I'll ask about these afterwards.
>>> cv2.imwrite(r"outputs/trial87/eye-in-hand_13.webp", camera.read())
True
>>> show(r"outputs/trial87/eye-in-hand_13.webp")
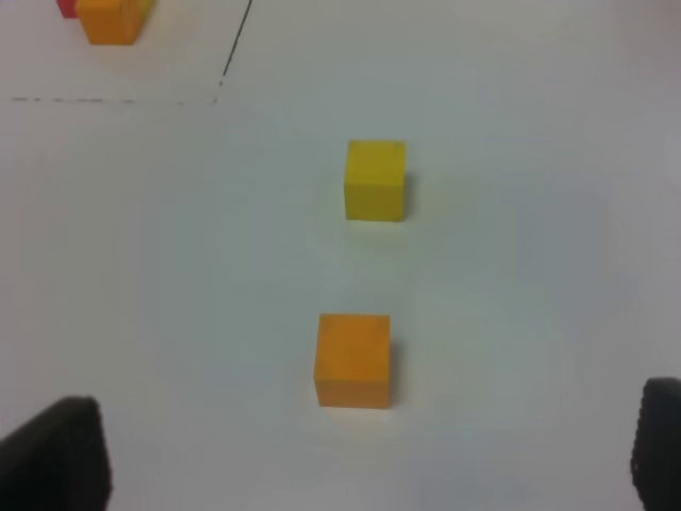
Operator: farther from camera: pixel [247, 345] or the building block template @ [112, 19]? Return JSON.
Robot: {"estimate": "building block template @ [112, 19]"}
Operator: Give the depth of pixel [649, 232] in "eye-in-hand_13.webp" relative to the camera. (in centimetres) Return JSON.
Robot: {"estimate_cm": 43}
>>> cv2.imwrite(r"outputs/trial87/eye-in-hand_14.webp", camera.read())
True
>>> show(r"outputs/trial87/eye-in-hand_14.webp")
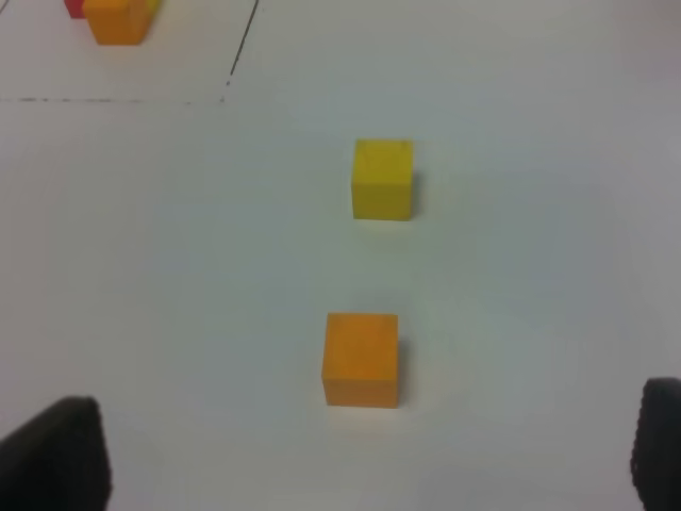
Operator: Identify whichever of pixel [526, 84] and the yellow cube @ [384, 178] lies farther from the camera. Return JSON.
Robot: {"estimate": "pixel [526, 84]"}
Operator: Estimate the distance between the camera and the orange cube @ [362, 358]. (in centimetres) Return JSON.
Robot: {"estimate_cm": 35}
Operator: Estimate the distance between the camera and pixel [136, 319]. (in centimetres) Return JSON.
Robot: {"estimate_cm": 42}
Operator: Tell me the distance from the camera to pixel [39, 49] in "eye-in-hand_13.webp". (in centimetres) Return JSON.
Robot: {"estimate_cm": 60}
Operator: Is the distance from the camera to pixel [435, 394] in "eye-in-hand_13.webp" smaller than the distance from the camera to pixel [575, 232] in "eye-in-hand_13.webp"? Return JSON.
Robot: {"estimate": true}
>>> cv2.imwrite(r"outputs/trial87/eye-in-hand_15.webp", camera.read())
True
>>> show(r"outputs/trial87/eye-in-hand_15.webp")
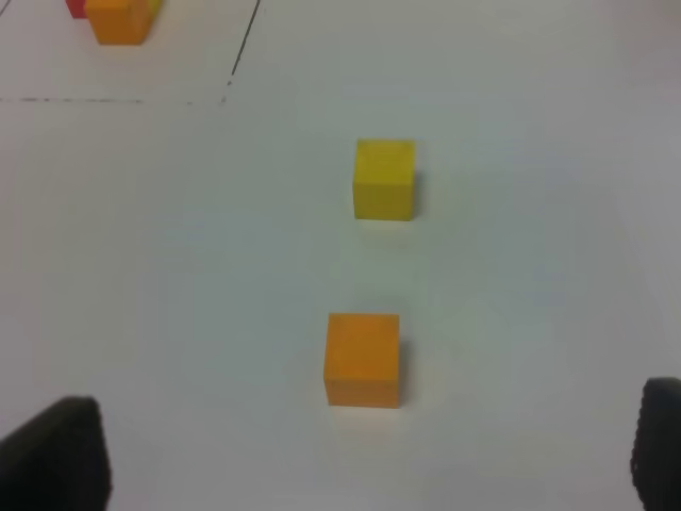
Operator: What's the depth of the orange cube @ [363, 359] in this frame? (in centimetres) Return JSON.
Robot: {"estimate_cm": 35}
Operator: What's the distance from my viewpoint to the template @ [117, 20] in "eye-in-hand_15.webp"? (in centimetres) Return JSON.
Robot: {"estimate_cm": 57}
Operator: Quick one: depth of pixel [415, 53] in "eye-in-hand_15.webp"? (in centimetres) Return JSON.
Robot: {"estimate_cm": 56}
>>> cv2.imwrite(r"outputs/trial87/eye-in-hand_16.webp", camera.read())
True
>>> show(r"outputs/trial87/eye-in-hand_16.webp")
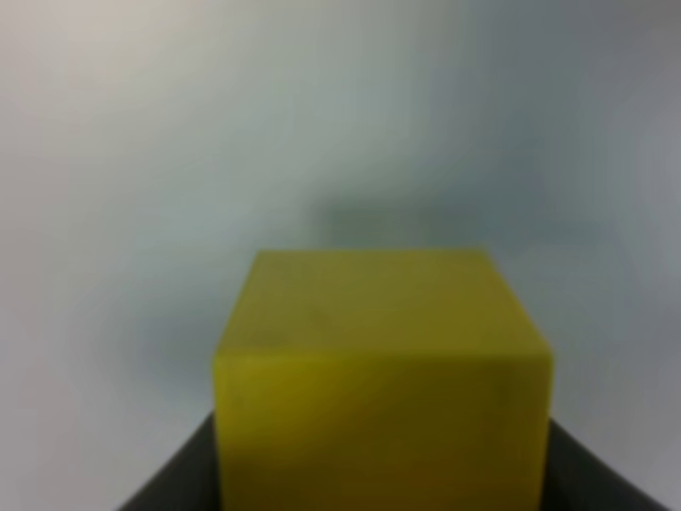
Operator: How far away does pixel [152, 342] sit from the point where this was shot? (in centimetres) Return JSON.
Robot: {"estimate_cm": 16}
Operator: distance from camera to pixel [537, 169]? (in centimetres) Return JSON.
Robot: {"estimate_cm": 15}
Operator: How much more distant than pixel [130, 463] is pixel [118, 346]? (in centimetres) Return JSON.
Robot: {"estimate_cm": 5}
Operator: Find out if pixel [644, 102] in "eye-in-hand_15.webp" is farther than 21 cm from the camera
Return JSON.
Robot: {"estimate": true}
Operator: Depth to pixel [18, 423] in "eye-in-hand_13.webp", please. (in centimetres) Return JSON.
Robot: {"estimate_cm": 38}
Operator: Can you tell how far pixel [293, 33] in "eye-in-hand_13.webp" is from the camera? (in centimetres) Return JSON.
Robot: {"estimate_cm": 59}
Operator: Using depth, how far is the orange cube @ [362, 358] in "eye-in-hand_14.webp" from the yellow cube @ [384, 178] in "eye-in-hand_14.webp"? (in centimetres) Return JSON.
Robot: {"estimate_cm": 13}
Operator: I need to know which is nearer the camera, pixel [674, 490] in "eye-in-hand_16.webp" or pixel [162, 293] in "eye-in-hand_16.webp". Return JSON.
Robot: {"estimate": "pixel [674, 490] in \"eye-in-hand_16.webp\""}
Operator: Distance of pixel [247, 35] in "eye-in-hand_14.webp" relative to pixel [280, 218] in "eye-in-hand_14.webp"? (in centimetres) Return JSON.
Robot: {"estimate_cm": 23}
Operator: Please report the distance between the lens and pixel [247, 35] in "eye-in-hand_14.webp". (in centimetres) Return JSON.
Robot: {"estimate_cm": 59}
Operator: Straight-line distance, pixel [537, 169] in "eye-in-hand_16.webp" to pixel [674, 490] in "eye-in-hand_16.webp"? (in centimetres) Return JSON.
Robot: {"estimate_cm": 8}
